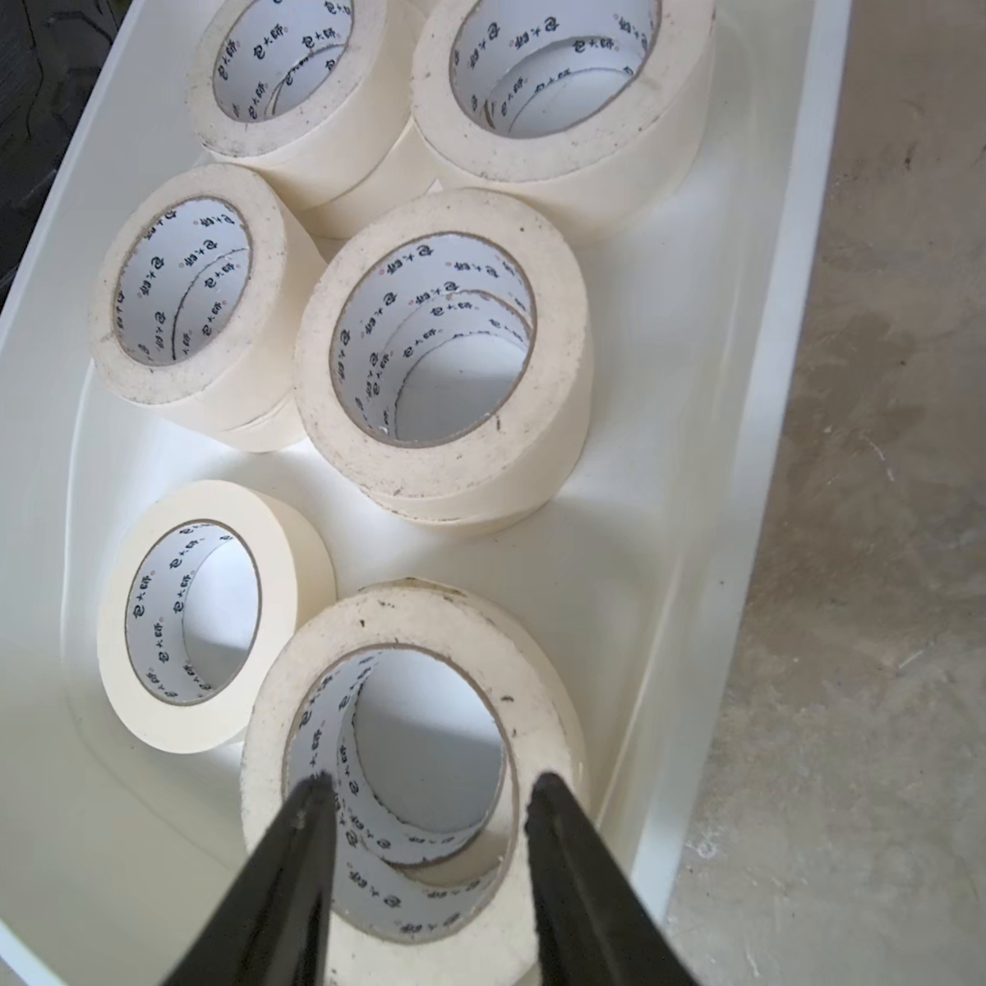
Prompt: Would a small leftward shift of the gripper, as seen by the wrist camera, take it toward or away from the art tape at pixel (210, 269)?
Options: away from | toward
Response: toward

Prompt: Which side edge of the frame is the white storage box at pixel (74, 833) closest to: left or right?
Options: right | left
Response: left

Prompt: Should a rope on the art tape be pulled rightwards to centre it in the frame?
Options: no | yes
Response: yes

